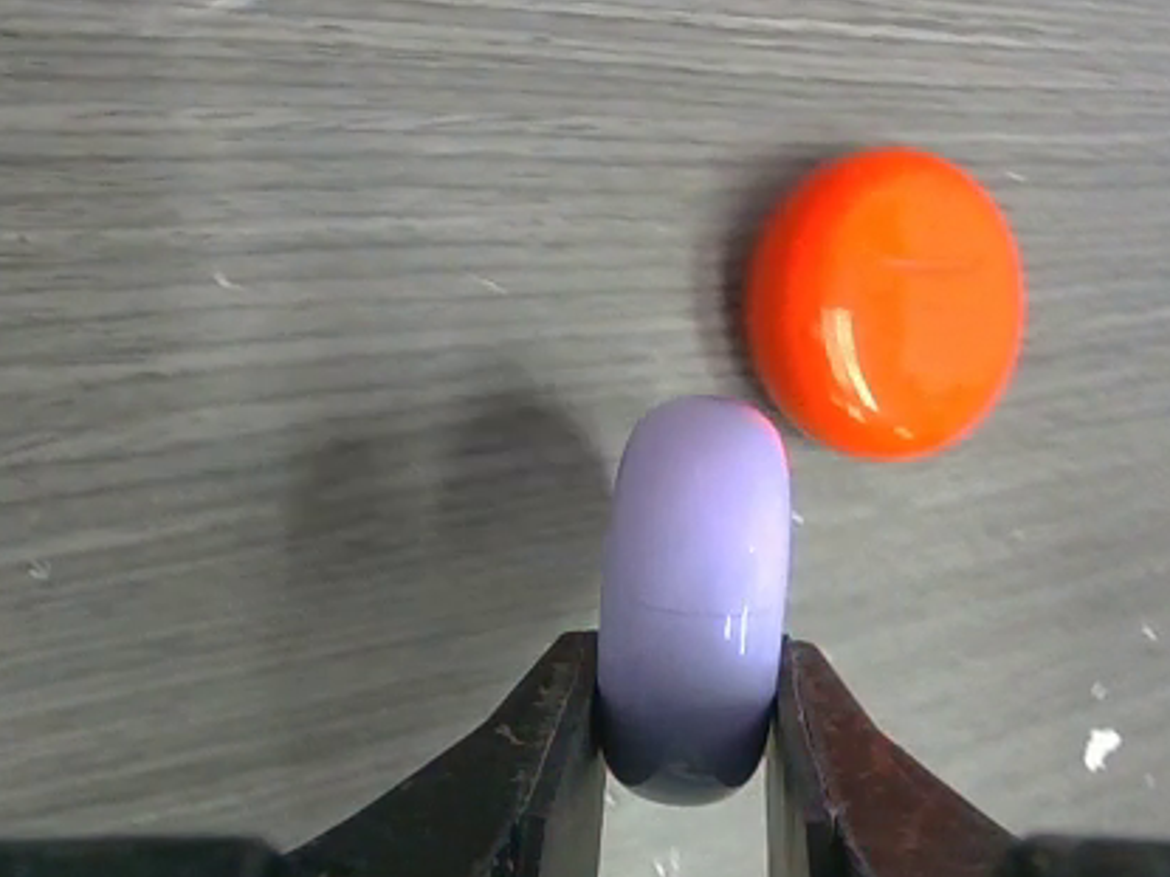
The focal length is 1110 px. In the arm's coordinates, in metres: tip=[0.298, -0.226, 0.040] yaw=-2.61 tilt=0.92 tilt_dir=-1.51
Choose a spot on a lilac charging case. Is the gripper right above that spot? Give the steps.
Lilac charging case: pixel (700, 523)
Where the gripper would land: (590, 631)
Error right in the picture ≈ -0.014 m, ignoring height (the point only appears right of the landing spot because of the viewpoint)
Error up in the picture ≈ 0.022 m
Picture right, in the arm's axes = (cos(yaw), sin(yaw)) = (cos(-2.61), sin(-2.61)) = (-0.862, -0.507)
Picture up, in the arm's axes = (-sin(yaw), cos(yaw)) = (0.507, -0.862)
Move = error right × picture right + error up × picture up = -0.014 × (-0.862, -0.507) + 0.022 × (0.507, -0.862) = (0.023, -0.012) m
Goal = tip + move = (0.298, -0.226) + (0.023, -0.012) = (0.321, -0.238) m
Distance to move = √(0.023² + (-0.012)²) = 0.026 m
Lined up (within 0.02 m)? 0.026 ≥ 0.02, so no
